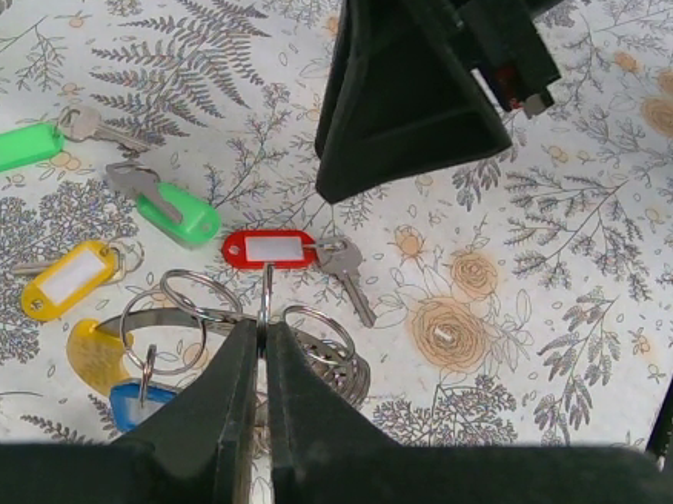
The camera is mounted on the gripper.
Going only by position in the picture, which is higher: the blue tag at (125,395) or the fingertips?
the fingertips
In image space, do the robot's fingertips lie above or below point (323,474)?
above
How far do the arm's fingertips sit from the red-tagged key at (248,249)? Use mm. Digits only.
157
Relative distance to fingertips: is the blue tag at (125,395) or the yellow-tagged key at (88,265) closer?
blue tag
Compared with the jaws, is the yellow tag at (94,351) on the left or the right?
left
